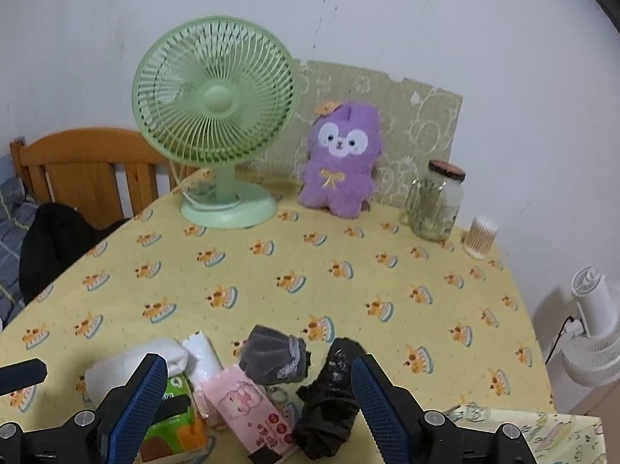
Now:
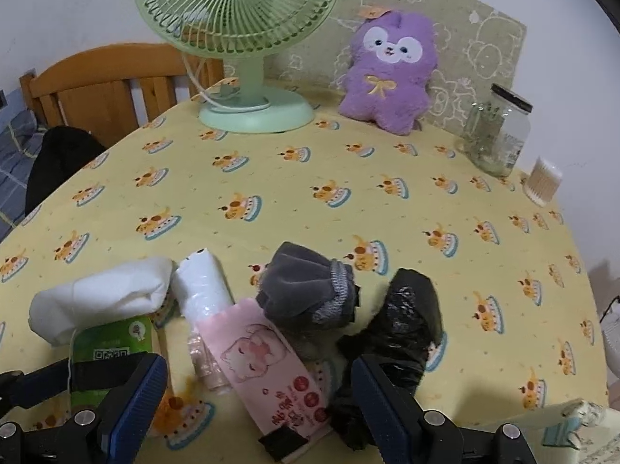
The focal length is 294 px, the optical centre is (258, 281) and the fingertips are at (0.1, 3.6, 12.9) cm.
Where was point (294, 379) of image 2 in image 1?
[268, 415]
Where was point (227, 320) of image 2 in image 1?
[220, 379]
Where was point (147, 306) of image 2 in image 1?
[178, 369]
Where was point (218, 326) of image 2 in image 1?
[214, 384]
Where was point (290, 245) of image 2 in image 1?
[260, 327]
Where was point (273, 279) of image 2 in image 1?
[250, 351]
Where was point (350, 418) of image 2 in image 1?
[308, 438]
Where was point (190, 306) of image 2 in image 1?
[193, 371]
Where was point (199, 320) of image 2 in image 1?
[201, 381]
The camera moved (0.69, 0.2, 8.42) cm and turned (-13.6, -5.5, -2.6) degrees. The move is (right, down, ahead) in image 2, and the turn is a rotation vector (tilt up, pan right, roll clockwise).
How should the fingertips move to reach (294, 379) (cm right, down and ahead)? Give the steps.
In image 1: (268, 415)
Lens distortion: too large to triangulate
Depth ≈ 15.1 cm
Right of the camera ≈ 1.9 cm
Down from the camera ≈ 5.3 cm
Offset = (right, down, depth) - fingertips = (1.9, 5.3, 15.1) - (0.1, 3.6, 12.9) = (1.8, 1.7, 2.2) cm
If I closed now, would that point be between the fingertips? no
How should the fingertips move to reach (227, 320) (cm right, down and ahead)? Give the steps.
In image 1: (220, 379)
Lens distortion: too large to triangulate
Depth ≈ 16.8 cm
Right of the camera = (x - centre x) × depth / focal length = (227 - 258) × 16.8 / 294 = -1.8 cm
Down from the camera = (y - centre y) × depth / focal length = (320 - 281) × 16.8 / 294 = 2.2 cm
Offset = (right, down, depth) - fingertips = (-1.8, 2.2, 16.8) - (0.1, 3.6, 12.9) = (-1.9, -1.4, 3.9) cm
If I closed now, would that point be between the fingertips? no
